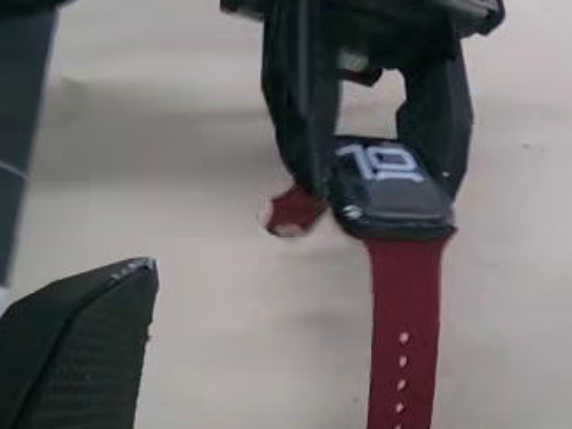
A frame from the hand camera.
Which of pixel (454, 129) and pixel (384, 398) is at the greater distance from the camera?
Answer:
pixel (454, 129)
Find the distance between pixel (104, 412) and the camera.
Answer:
approximately 8.1 cm
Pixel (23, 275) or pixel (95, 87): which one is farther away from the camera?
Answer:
pixel (95, 87)
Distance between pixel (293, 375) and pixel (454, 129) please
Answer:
approximately 12.5 cm
